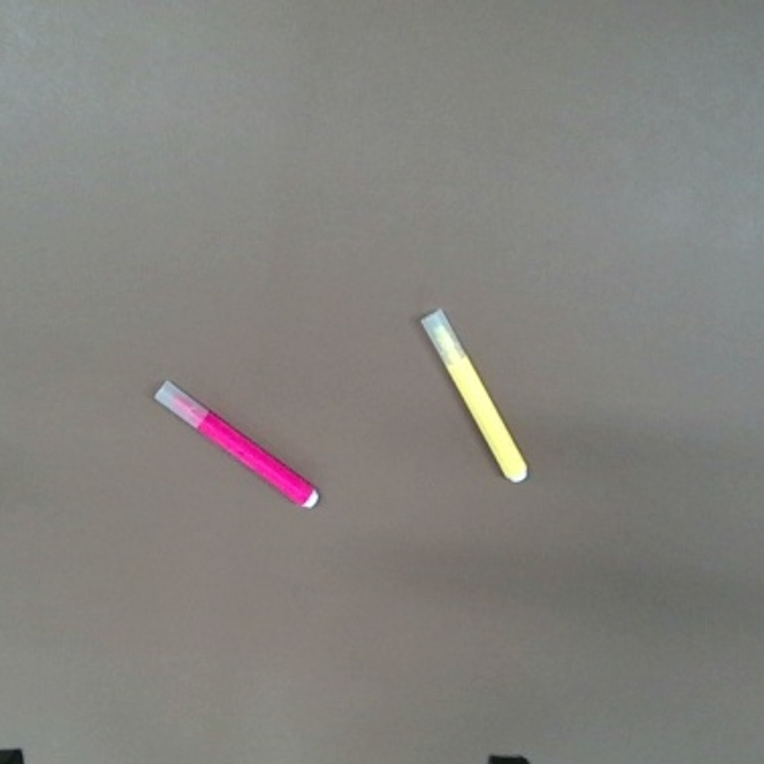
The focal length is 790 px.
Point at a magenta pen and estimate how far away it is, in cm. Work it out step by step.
Pixel: (185, 406)
Edge pixels: (160, 387), (315, 502)
Apparent size = sqrt((315 - 160)^2 + (502 - 387)^2) = 193 px
Physical size: about 13.2 cm
Depth = focal length * physical size / apparent size = 790 * 13.2 / 193 = 54.0 cm
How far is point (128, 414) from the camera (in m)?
0.544
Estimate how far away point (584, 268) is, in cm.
50.7
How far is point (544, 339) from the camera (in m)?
0.523
